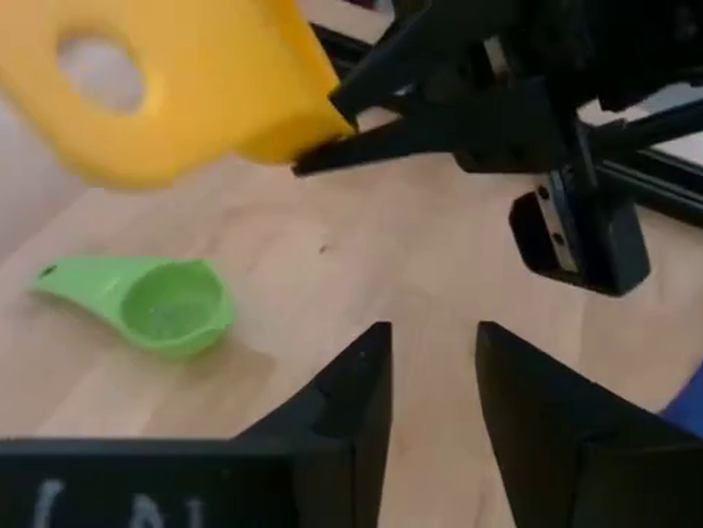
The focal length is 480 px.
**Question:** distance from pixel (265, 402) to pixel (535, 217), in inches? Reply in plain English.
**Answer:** The Euclidean distance from pixel (265, 402) to pixel (535, 217) measures 7.5 in.

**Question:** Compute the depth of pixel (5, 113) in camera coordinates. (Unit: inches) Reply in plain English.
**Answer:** Measured from the camera, pixel (5, 113) is 16.2 in away.

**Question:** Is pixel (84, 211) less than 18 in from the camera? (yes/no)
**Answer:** Yes

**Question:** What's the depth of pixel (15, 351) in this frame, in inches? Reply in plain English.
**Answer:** In this image, the depth of pixel (15, 351) is roughly 11.5 in.

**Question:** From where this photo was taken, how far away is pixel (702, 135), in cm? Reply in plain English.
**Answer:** From where the picture was taken, pixel (702, 135) is about 51.6 cm away.

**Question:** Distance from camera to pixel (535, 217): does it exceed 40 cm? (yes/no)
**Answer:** No

